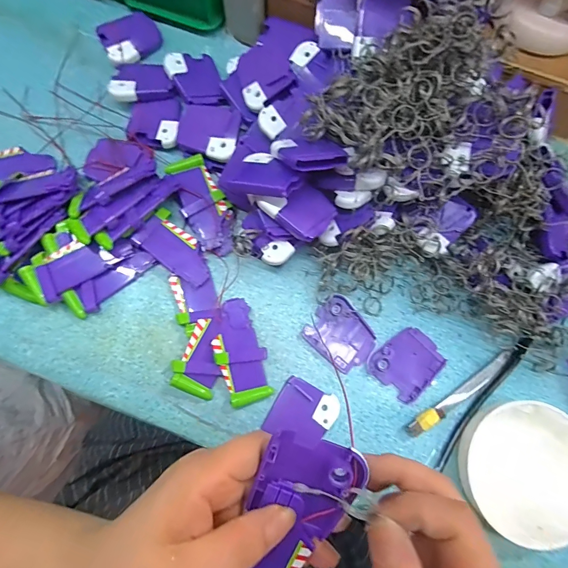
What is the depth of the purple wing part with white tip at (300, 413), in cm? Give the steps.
Endpoints: (274, 400), (330, 428)
Real size ≈ 5.4 cm
Size in pixels = sqrt((330 - 274)^2 + (428 - 400)^2) = 63 px
Focal length ≈ 350 px
Depth = focal length * real size / size in pixels = 350 * 5.4 / 63 = 30.0 cm
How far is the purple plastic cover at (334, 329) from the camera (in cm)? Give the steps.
Endpoints: (316, 309), (367, 360)
Real size ≈ 6.6 cm
Size in pixels = sqrt((367 - 316)^2 + (360 - 309)^2) = 72 px
Depth = focal length * real size / size in pixels = 350 * 6.6 / 72 = 32.1 cm
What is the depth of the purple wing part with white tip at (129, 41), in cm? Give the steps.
Endpoints: (104, 48), (158, 27)
Real size ≈ 6.1 cm
Size in pixels = sqrt((158 - 104)^2 + (48 - 27)^2) = 58 px
Depth = focal length * real size / size in pixels = 350 * 6.1 / 58 = 36.8 cm
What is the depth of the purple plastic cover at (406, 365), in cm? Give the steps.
Endpoints: (427, 336), (382, 384)
Real size ≈ 6.0 cm
Size in pixels = sqrt((427 - 382)^2 + (384 - 336)^2) = 66 px
Depth = focal length * real size / size in pixels = 350 * 6.0 / 66 = 31.8 cm
